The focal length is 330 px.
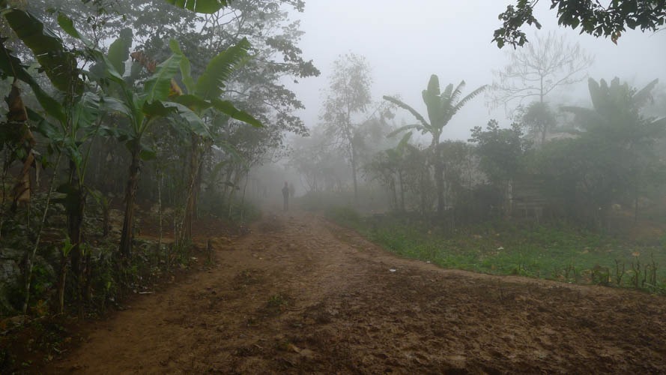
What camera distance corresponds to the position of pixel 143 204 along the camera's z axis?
9336 millimetres

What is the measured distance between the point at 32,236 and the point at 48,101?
6.86ft

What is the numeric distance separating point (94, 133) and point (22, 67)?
109 cm

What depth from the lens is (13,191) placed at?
2955 mm

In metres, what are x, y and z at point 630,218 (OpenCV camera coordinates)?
(11.76, 1.23, 12.87)

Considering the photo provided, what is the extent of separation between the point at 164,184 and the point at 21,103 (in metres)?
7.90

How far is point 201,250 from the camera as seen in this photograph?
6.70m

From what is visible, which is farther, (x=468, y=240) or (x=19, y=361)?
(x=468, y=240)

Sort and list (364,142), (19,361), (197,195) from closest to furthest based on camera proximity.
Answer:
1. (19,361)
2. (197,195)
3. (364,142)

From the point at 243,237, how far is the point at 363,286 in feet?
17.4

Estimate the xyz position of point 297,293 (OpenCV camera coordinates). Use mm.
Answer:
(-500, 1505, 4621)

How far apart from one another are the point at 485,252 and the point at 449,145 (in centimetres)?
584

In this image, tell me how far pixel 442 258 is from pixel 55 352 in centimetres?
654

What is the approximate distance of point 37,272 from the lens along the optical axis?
3.56 metres

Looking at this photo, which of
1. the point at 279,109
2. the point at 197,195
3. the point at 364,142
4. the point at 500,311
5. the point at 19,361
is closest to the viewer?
the point at 19,361

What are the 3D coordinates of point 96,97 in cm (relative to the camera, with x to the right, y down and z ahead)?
(-309, -118, 425)

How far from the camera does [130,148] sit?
15.7ft

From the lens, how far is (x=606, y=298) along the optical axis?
4.08 m

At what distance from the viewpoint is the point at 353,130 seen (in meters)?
22.1

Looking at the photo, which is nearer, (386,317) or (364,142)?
(386,317)

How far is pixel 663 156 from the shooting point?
66.3ft

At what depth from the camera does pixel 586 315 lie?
3.60 m

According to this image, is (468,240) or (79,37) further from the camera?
(468,240)
